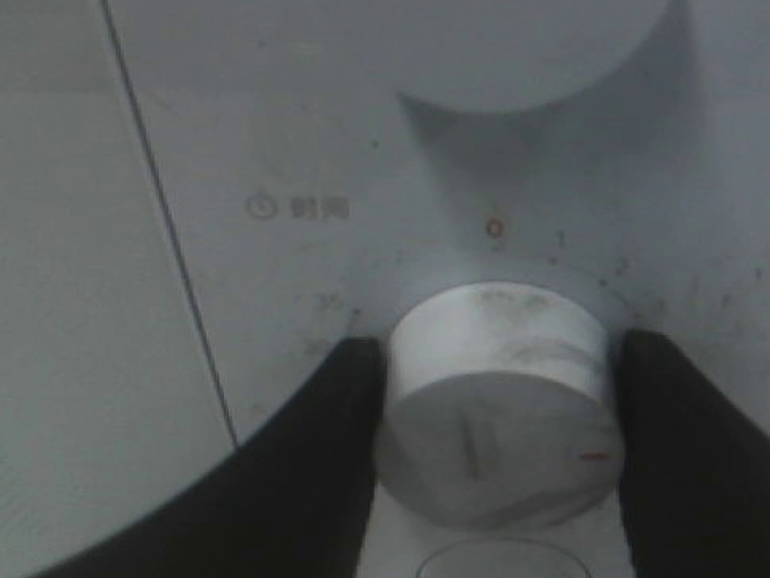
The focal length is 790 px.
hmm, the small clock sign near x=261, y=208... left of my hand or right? Left
